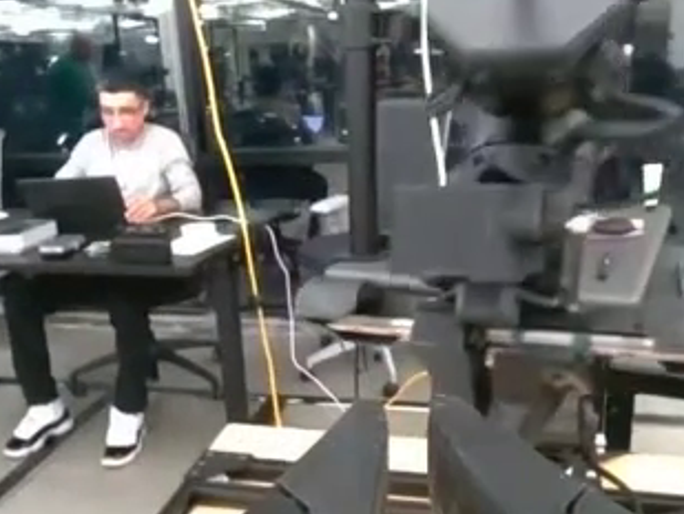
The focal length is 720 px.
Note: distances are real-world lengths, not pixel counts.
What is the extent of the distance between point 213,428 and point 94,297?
2.199ft

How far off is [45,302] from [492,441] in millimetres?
2844

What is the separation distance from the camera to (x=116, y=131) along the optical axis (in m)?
2.843

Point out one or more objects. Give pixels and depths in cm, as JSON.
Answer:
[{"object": "desk", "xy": [29, 255], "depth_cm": 223.7}]

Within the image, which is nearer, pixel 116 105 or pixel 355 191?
pixel 355 191

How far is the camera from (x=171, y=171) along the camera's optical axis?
2.848 meters

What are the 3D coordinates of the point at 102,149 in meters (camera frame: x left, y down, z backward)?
(0.947, -0.422, -2.870)

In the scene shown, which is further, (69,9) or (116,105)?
(69,9)

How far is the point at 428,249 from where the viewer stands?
0.269m

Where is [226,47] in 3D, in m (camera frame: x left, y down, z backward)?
(0.574, -1.037, -3.641)

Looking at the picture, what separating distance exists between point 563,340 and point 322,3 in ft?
11.406

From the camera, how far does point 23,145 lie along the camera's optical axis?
12.563 feet

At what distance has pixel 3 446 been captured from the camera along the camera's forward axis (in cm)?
272.1

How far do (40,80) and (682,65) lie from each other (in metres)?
3.129

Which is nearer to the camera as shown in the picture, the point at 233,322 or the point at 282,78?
the point at 233,322

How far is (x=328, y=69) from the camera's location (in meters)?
3.582

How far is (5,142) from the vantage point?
3.829 metres

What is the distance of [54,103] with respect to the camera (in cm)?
377.6
